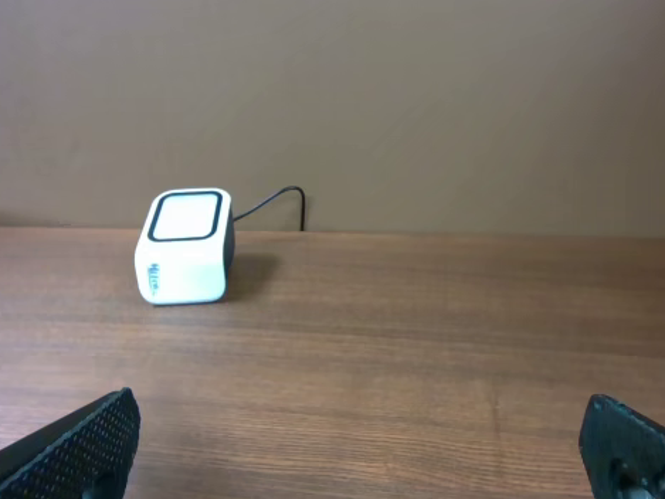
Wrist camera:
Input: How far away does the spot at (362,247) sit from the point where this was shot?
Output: 594 millimetres
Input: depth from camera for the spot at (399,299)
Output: 478 millimetres
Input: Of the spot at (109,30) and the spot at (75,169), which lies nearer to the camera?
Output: the spot at (109,30)
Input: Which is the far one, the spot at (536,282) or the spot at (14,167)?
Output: the spot at (14,167)
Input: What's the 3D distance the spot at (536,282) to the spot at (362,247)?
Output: 215 millimetres
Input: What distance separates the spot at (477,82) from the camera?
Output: 534 millimetres
